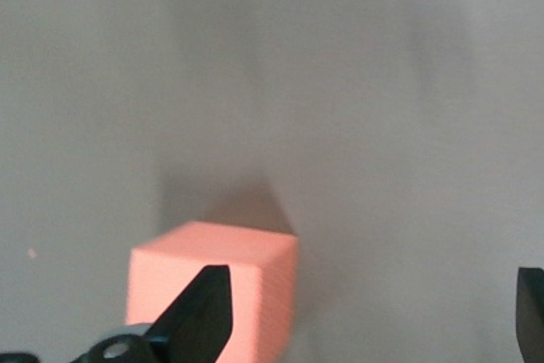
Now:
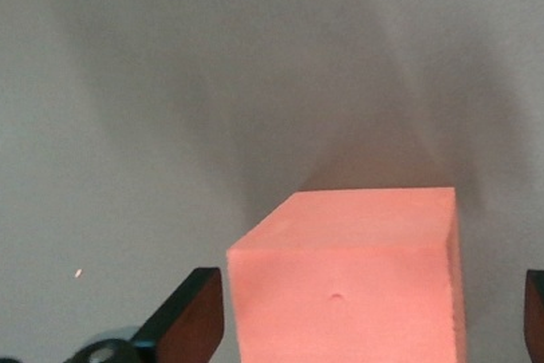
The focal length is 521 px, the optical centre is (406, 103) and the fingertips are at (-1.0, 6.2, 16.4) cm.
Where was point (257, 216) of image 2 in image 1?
[166, 233]
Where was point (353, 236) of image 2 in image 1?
[211, 254]
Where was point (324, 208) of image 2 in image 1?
[203, 235]
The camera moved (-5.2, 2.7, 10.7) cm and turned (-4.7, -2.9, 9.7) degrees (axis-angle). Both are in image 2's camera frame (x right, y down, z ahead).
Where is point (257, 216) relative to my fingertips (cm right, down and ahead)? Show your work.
Same point in image 1: (166, 233)
Lens distortion: small, but the parallax is too slight for a reliable depth
Depth by eye: about 20.6 cm
Right of the camera = (x - centre x) * depth / focal length = (257 - 406) * 20.6 / 521 = -5.9 cm
Down from the camera = (y - centre y) * depth / focal length = (216 - 103) * 20.6 / 521 = 4.5 cm
Offset = (right, down, depth) - fingertips = (-5.9, 4.5, 20.6) - (-1.0, 6.2, 16.4) = (-4.9, -1.7, 4.2) cm
If I closed now, would that point be between the fingertips? no
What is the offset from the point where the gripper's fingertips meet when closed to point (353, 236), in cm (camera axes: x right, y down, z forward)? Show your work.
Same point in image 1: (211, 254)
Lens distortion: small
With the camera's turn undone = (211, 254) rotated by (4.7, 2.9, -9.7) degrees = (268, 234)
Shift in x = 268 - 353 = -85 px
Pixels from centre = 268 - 406 = -138 px
Depth = (focal length * move right - pixels from centre * move ahead) / shift = (521 * (-5.2) - (-138) * 10.7) / (-85) = (-2709.2 - (-1476.6)) / (-85) = -1232.6 / (-85) = 14.5 cm
Right of the camera = (x - centre x) * depth / focal length = (353 - 406) * 14.5 / 521 = -1.5 cm
Down from the camera = (y - centre y) * depth / focal length = (236 - 103) * 14.5 / 521 = 3.7 cm
Offset = (right, down, depth) - fingertips = (-1.5, 3.7, 14.5) - (-1.0, 6.2, 16.4) = (-0.5, -2.5, -1.9) cm
If I closed now, would that point be between the fingertips? no
